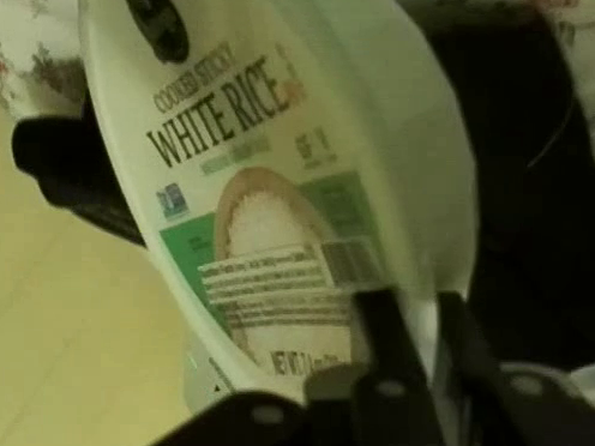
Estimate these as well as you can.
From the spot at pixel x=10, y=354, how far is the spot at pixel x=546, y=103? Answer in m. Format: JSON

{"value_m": 0.800}

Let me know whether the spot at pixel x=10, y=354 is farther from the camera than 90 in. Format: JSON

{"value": false}

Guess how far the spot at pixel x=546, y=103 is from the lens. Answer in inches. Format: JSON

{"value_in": 18.3}

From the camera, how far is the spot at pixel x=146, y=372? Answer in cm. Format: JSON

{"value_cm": 113.2}

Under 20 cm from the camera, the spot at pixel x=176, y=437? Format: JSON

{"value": true}

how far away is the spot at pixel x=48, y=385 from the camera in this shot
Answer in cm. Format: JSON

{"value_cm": 108.2}

